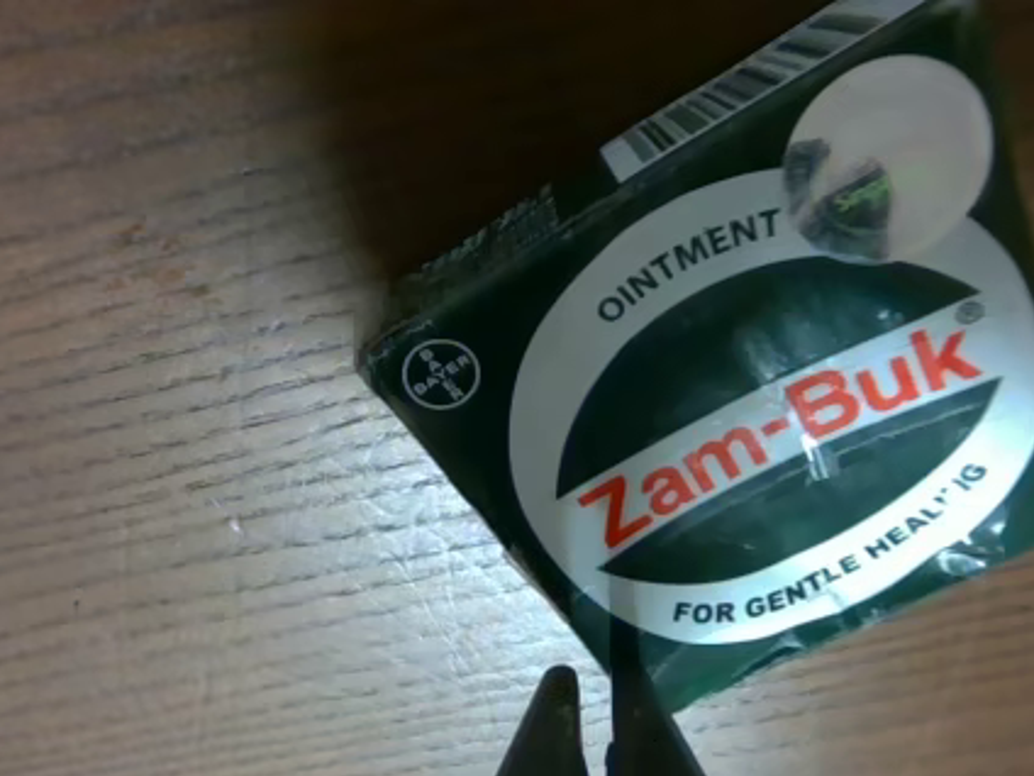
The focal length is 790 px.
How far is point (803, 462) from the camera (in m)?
0.08
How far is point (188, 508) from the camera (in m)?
0.11
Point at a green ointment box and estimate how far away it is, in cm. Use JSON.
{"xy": [718, 374], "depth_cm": 8.0}
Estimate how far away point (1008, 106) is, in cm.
9.1
